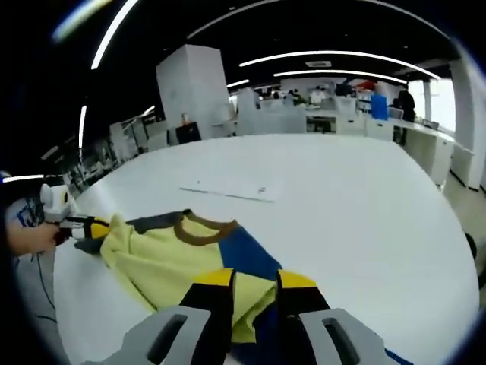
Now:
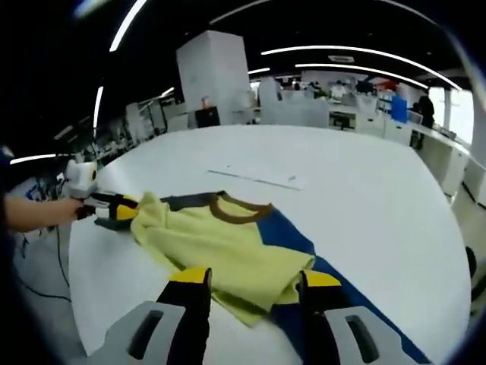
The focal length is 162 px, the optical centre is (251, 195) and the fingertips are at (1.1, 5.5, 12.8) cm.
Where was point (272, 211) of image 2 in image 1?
[236, 229]
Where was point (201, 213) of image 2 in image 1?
[165, 234]
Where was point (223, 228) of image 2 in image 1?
[185, 251]
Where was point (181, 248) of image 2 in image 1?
[142, 274]
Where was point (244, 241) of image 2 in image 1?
[204, 265]
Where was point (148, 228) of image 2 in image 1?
[116, 252]
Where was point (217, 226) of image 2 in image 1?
[179, 249]
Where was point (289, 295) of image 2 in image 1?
[243, 333]
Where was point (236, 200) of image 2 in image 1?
[200, 219]
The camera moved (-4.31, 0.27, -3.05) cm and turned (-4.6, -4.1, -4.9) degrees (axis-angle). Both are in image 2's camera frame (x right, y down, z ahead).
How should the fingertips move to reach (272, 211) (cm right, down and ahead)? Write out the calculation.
In image 1: (236, 229)
Lens distortion: small
With the camera's turn undone = (236, 229) rotated by (4.6, 4.1, 4.9) degrees = (246, 215)
Shift in x = 246 - 272 = -26 px
Pixels from centre = 246 - 251 = -5 px
Depth = (focal length * move right - pixels from centre * move ahead) / shift = (162 * (-4.31) - (-5) * (-3.05)) / (-26) = (-698.22 - 15.25) / (-26) = -713.47 / (-26) = 27.4 cm
Right of the camera = (x - centre x) * depth / focal length = (272 - 251) * 27.4 / 162 = 3.6 cm
Down from the camera = (y - centre y) * depth / focal length = (211 - 195) * 27.4 / 162 = 2.7 cm
Offset = (right, down, depth) - fingertips = (3.6, 2.7, 27.4) - (1.1, 5.5, 12.8) = (2.5, -2.8, 14.6) cm
Between the fingers? no
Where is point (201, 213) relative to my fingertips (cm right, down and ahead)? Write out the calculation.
In image 1: (165, 234)
Lens distortion: too large to triangulate
Depth: about 30.3 cm
Right of the camera: about -9.6 cm
Down from the camera: about 3.5 cm
Offset = (right, down, depth) - fingertips = (-9.6, 3.5, 30.3) - (1.1, 5.5, 12.8) = (-10.7, -2.0, 17.5) cm
Between the fingers? no
